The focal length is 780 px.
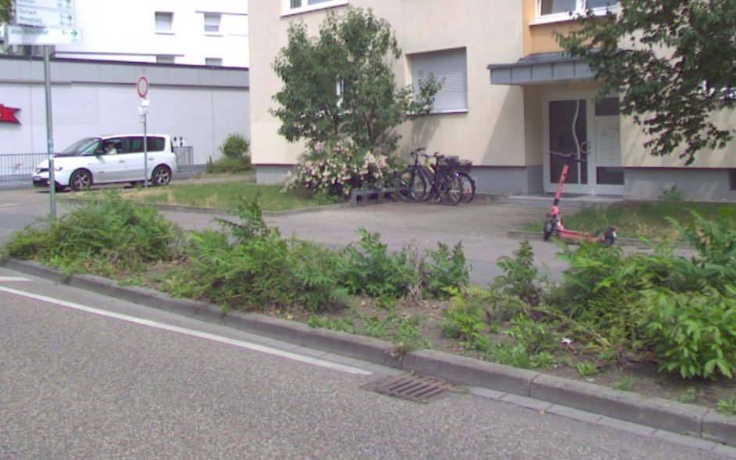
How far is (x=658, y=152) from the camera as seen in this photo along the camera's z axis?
14.3 m

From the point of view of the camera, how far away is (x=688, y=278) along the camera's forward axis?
5.61 metres

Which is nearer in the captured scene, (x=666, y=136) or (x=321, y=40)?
(x=666, y=136)

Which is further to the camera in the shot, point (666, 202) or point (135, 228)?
point (666, 202)

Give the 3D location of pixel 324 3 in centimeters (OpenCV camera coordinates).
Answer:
(-114, -579, 2014)

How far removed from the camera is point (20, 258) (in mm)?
10205

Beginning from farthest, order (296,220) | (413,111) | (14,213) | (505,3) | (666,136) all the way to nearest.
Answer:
(14,213) > (413,111) > (505,3) > (296,220) > (666,136)

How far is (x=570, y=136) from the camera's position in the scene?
16.2 m

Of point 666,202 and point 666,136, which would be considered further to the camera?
point 666,202

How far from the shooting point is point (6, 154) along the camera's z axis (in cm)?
2665

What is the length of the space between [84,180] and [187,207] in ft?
26.5

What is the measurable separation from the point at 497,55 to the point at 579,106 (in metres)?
1.93

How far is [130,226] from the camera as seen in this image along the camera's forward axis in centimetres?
1015

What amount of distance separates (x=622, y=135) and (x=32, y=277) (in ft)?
34.5

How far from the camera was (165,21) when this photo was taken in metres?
47.8

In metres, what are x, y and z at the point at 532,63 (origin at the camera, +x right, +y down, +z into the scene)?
(3.37, -3.33, 16.03)

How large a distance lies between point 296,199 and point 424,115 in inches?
137

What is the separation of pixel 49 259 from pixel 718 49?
29.2 ft

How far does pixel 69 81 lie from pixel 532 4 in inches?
741

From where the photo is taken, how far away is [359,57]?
16.7 meters

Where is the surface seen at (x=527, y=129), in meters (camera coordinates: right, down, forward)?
(3.25, -1.99, 16.08)

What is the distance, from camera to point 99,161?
23585mm

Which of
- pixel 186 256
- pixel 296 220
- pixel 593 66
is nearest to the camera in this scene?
pixel 186 256
